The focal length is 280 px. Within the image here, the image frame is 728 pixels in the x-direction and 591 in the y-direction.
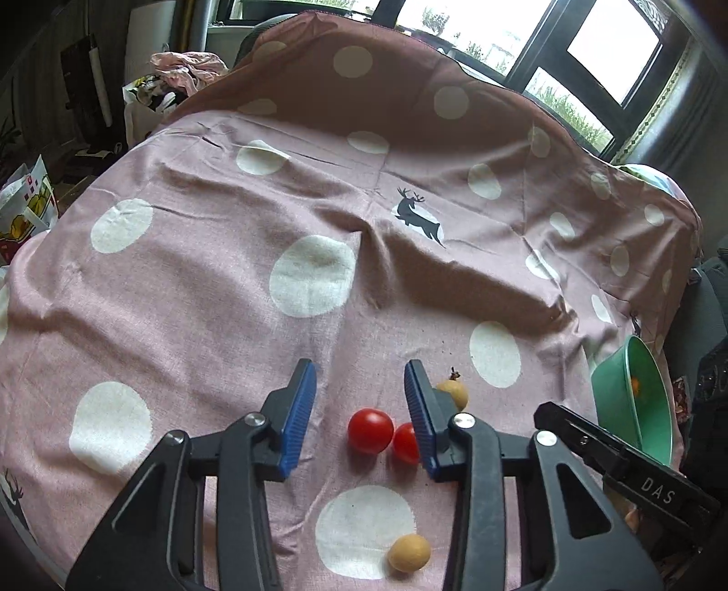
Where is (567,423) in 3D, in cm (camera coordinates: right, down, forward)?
(11.1, 6.9, 11.2)

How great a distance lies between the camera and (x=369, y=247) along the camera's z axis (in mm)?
223

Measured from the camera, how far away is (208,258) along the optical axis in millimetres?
190

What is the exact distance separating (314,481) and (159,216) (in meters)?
0.25

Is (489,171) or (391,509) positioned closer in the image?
(391,509)

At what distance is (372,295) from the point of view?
0.22 meters

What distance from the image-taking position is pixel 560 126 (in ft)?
1.34

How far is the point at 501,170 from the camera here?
0.41 meters

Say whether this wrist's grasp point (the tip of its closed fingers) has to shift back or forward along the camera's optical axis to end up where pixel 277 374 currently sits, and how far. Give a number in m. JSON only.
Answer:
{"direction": "forward", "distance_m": 0.022}

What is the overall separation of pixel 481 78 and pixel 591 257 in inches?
16.72

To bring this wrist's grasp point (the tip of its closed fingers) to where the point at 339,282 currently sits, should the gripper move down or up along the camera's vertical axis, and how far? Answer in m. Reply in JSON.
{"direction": "up", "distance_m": 0.045}

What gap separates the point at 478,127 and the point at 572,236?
0.28 m

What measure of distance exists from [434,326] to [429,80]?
0.43 m

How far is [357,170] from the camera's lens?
13.10 inches

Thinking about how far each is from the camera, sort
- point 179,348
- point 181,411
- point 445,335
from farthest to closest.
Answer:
point 445,335
point 179,348
point 181,411

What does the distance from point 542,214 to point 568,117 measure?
3.476ft

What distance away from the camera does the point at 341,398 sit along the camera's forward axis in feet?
0.56

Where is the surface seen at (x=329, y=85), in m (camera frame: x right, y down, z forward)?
(-0.061, -0.362, 0.372)

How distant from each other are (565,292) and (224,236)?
1.462 feet

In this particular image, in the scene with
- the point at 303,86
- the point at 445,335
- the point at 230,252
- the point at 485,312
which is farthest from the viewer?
the point at 303,86

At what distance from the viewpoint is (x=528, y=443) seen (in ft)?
0.23

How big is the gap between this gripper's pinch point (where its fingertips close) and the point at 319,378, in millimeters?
32

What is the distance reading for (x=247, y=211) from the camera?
0.23 metres

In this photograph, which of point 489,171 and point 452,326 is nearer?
point 452,326

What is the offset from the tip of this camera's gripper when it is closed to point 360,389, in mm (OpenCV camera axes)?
(-3, 28, 52)

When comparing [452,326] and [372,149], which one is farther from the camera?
[372,149]

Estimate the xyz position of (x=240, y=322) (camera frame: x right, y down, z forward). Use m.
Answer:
(-0.083, 0.016, 0.172)
